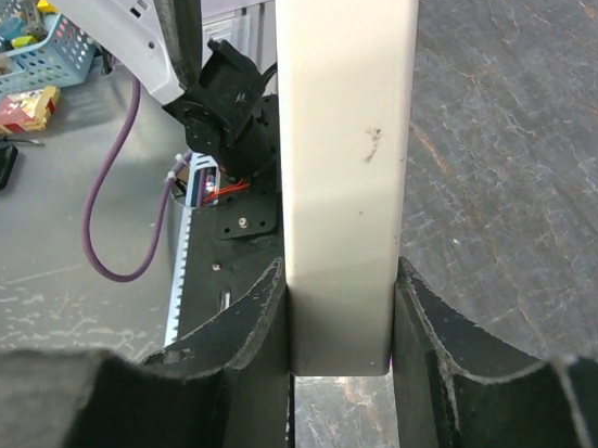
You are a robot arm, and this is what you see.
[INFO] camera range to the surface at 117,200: 60 centimetres.
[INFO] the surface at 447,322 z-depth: 9 centimetres.
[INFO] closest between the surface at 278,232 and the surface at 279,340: The surface at 279,340.
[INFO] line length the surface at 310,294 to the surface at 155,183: 51 centimetres.
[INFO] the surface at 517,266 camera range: 39 centimetres.
